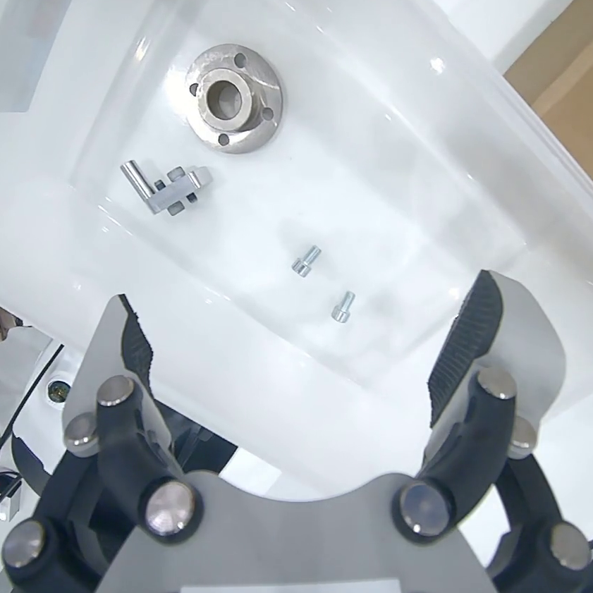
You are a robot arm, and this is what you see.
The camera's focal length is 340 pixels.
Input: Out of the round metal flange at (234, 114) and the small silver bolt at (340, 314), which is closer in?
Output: the round metal flange
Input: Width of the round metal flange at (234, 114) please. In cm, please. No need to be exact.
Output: 5 centimetres
